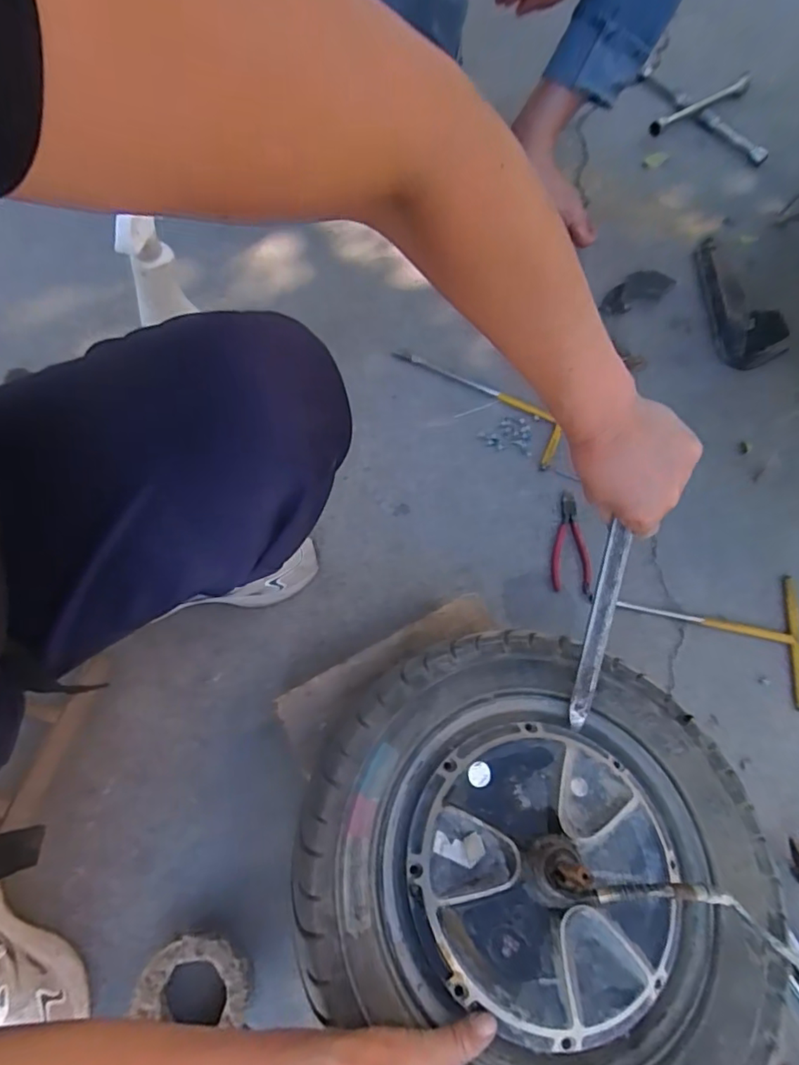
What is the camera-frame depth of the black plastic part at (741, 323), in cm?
95.0
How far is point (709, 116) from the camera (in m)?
1.148
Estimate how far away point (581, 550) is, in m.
0.747
